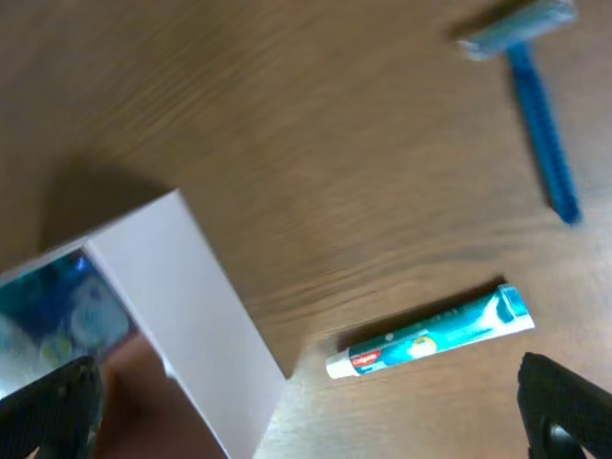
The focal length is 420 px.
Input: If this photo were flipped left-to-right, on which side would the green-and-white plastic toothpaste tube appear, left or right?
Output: left
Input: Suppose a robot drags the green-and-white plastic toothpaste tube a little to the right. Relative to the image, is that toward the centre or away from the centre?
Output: away from the centre
